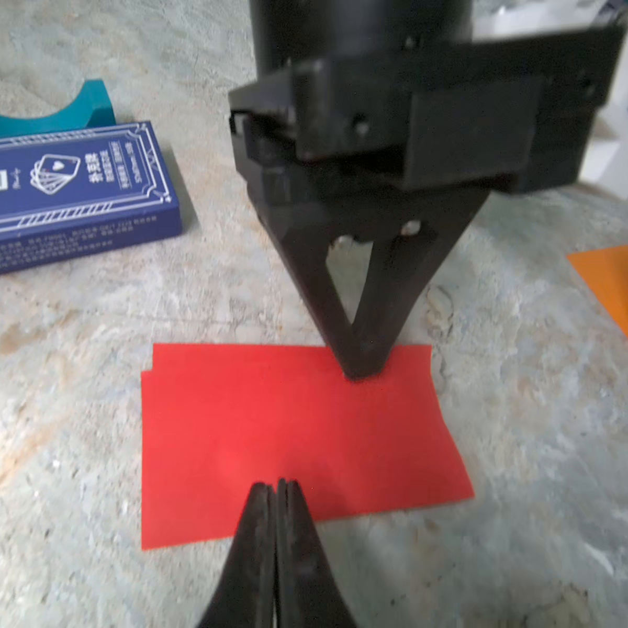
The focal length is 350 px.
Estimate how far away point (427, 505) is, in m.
0.13
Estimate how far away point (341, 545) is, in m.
0.12
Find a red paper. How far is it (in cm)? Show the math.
Pixel: (250, 413)
Opposite edges: (143, 448), (437, 403)
Apparent size = √((437 − 143)² + (448 − 403)²) = 297 px
Actual size ≈ 12.0 cm
Depth = focal length × actual size ÷ apparent size = 350 × 12.0 ÷ 297 = 14.1 cm
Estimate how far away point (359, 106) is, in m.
0.06
